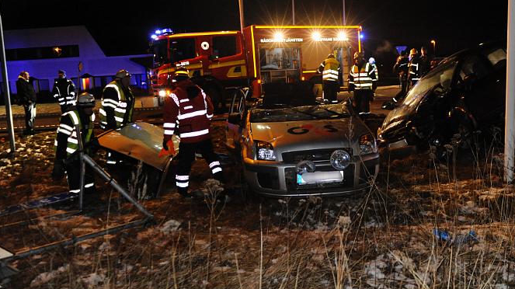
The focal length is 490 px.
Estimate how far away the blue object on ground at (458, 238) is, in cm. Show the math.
Edge pixels: (433, 236), (478, 237)
Real size ~ 36.8 cm
Size in pixels = sqrt((478 - 433)**2 + (237 - 236)**2) = 45 px
Distance = focal length * real size / size in pixels = 490 * 36.8 / 45 = 400.7 cm
